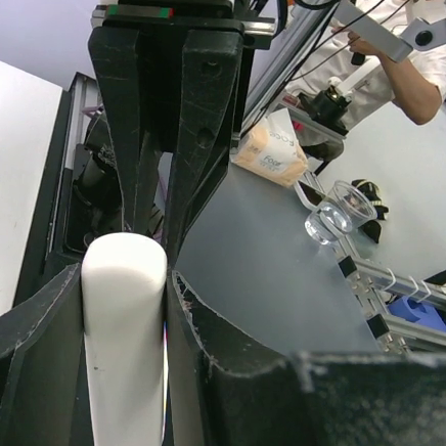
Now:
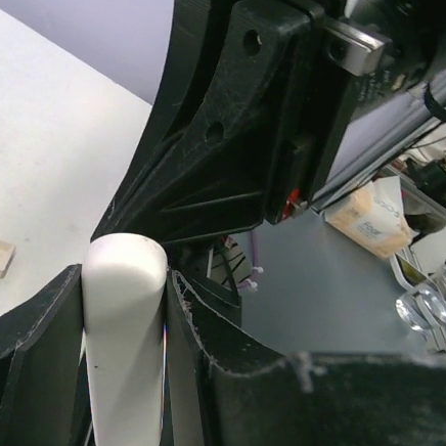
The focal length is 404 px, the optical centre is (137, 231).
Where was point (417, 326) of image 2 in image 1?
[326, 241]
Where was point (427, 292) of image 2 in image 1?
[328, 208]
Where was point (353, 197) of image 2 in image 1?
[251, 135]
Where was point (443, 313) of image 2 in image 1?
[343, 224]
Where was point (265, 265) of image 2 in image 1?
hidden
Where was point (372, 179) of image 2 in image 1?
[265, 114]
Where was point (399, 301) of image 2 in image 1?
[307, 222]
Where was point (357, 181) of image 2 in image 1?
[252, 118]
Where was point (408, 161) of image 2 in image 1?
[300, 95]
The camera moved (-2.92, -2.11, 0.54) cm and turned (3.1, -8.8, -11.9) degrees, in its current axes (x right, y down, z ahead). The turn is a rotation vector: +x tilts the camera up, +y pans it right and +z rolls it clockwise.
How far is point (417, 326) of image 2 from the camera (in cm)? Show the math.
Same point in image 1: (326, 241)
Lens distortion: too large to triangulate
Estimated depth ≈ 65.8 cm
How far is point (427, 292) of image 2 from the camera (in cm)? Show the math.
Same point in image 1: (328, 208)
Lens distortion: too large to triangulate
Estimated depth ≈ 65.1 cm
